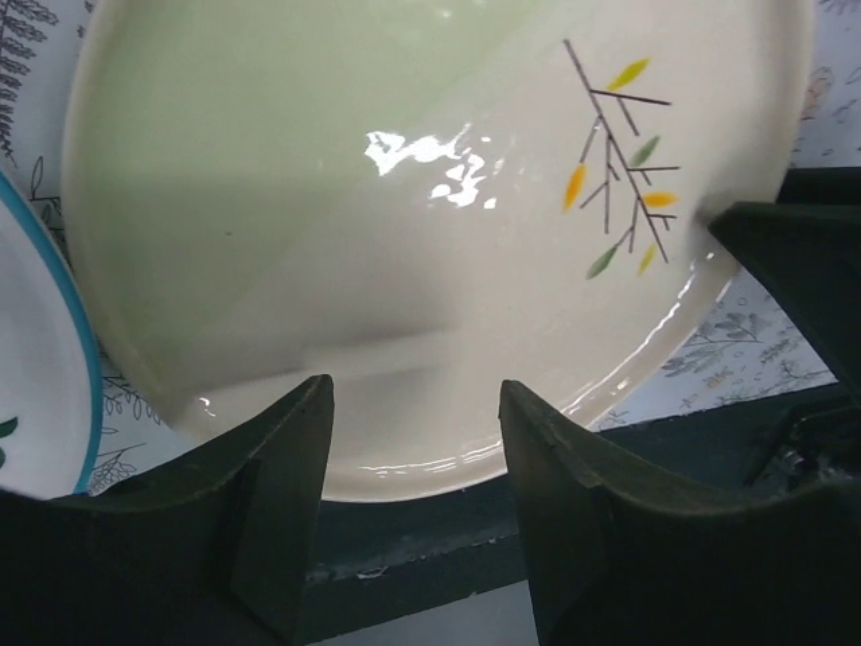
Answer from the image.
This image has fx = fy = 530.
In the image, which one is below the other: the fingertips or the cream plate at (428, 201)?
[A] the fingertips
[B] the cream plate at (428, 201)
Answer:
[A]
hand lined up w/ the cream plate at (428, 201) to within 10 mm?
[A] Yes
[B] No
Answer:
[B]
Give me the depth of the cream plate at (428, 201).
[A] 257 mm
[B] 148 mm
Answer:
[B]
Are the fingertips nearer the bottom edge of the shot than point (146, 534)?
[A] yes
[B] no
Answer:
[B]
